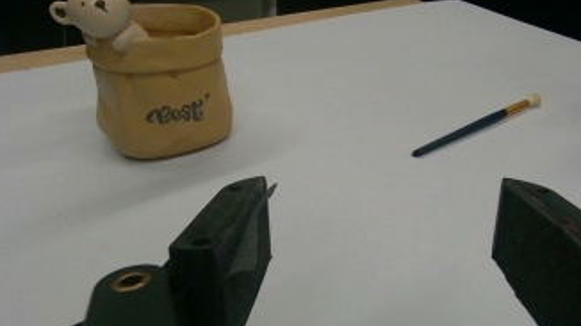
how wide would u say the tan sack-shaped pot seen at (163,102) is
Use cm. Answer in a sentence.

The tan sack-shaped pot seen at (163,102) measures 7.2 cm across.

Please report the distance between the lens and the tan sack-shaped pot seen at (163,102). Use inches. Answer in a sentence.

Looking through the camera, the tan sack-shaped pot seen at (163,102) is about 9.0 in away.

